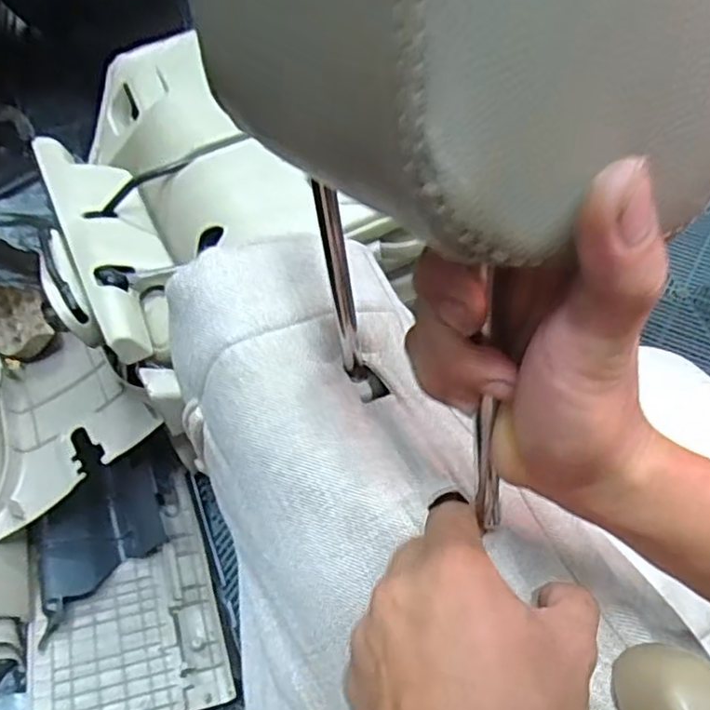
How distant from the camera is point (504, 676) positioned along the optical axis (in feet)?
0.612

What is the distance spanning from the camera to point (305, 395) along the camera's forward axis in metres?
0.363

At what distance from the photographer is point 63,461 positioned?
1005 mm

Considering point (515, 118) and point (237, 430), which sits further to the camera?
point (237, 430)

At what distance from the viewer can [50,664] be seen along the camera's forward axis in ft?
2.912

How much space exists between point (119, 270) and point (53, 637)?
50.8 cm

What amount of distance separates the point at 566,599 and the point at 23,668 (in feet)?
2.899

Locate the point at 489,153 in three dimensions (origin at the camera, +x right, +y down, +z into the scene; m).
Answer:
(0.034, -0.046, 0.155)

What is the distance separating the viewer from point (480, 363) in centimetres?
21.9

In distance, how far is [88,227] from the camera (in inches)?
36.28

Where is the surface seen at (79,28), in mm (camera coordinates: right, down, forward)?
(-534, -652, 1623)

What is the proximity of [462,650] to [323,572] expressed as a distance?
0.141 metres

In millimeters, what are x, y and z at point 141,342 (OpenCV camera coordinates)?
(-229, -3, 802)

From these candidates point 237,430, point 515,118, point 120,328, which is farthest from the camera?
point 120,328

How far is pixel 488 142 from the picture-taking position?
6.08 inches

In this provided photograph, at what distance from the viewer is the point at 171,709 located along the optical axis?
83.8 centimetres

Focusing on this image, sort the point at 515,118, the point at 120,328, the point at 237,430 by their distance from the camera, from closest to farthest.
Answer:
1. the point at 515,118
2. the point at 237,430
3. the point at 120,328

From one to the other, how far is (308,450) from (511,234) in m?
0.201

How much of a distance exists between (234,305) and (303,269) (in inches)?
1.99

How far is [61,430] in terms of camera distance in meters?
1.044

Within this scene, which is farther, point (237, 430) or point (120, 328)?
point (120, 328)

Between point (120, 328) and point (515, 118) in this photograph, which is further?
point (120, 328)

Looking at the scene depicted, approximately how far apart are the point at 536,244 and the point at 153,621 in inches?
37.19
